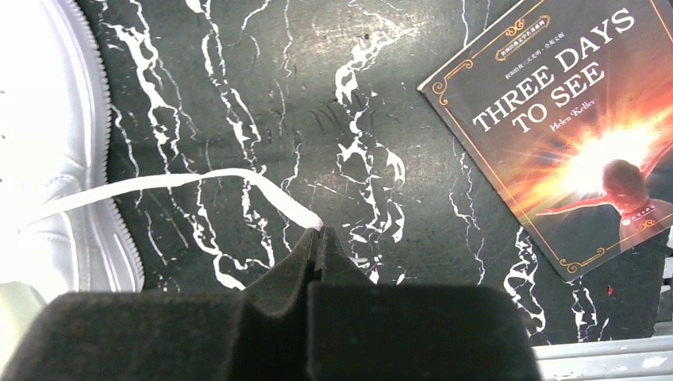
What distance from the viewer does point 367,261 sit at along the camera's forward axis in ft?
0.997

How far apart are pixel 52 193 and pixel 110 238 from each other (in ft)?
0.229

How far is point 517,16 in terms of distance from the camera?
0.228 meters

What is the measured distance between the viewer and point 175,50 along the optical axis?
0.837 feet

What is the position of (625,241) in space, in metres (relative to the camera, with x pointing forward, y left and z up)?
(0.273, -0.232, -0.038)

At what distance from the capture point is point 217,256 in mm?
311

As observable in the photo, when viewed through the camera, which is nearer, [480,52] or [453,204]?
[480,52]

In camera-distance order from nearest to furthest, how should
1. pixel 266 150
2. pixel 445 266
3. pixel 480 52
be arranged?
pixel 480 52 → pixel 266 150 → pixel 445 266

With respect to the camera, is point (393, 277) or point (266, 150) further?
point (393, 277)

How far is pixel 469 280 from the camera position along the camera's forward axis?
0.305 metres

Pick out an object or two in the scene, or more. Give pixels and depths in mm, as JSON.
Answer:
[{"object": "dark paperback book", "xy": [571, 143], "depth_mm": 250}]

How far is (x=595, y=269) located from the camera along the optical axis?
29.4 centimetres

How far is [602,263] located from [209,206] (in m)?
0.341

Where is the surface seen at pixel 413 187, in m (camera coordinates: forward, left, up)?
(0.279, -0.062, 0.005)

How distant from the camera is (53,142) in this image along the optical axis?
8.78 inches

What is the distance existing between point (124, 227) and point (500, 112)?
325 millimetres

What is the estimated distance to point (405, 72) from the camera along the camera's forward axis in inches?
9.89

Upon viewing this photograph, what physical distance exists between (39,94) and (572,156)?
0.367 meters
